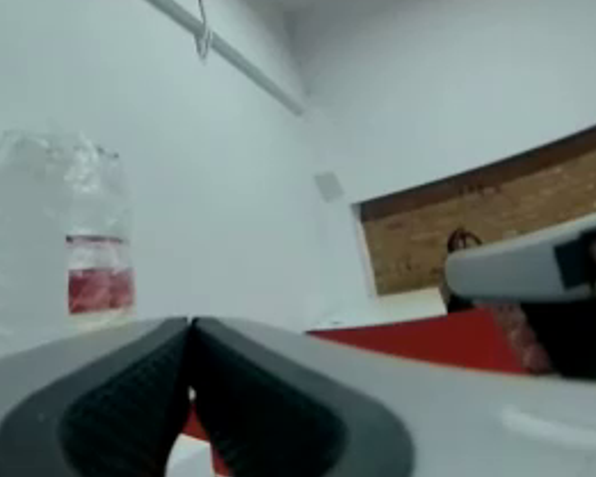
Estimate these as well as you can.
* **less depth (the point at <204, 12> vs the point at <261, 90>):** the point at <204, 12>
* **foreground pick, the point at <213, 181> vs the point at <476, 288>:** the point at <476, 288>
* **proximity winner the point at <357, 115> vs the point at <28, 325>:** the point at <28, 325>
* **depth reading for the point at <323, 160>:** 242cm
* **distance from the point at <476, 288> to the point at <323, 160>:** 233cm
